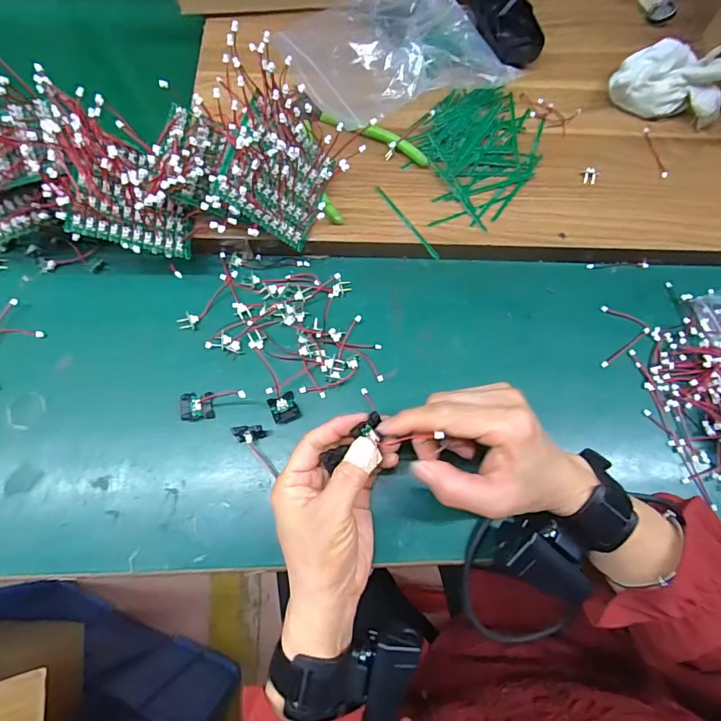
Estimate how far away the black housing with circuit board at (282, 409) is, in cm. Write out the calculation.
Opposite edges: (279, 396), (290, 422)
Actual size ~ 2.2 cm
Size in the image = sqrt((290 - 279)**2 + (422 - 396)**2) = 28 px
Focal length ~ 440 px
Distance from the camera = focal length * actual size / size in the image = 440 * 2.2 / 28 = 34.6 cm
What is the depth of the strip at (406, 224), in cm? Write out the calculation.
Opposite edges: (376, 186), (437, 259)
Actual size ~ 8.3 cm
Size in the image = sqrt((437 - 376)**2 + (259 - 186)**2) = 95 px
Distance from the camera = focal length * actual size / size in the image = 440 * 8.3 / 95 = 38.4 cm
